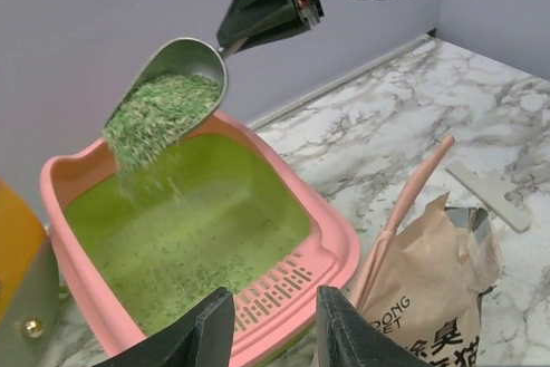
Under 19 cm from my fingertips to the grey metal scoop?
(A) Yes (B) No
B
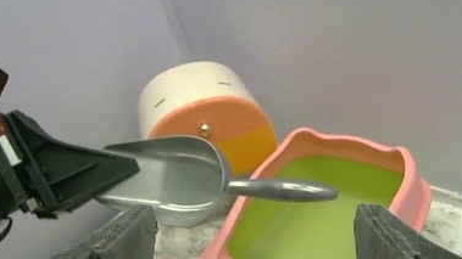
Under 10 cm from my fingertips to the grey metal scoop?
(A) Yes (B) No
B
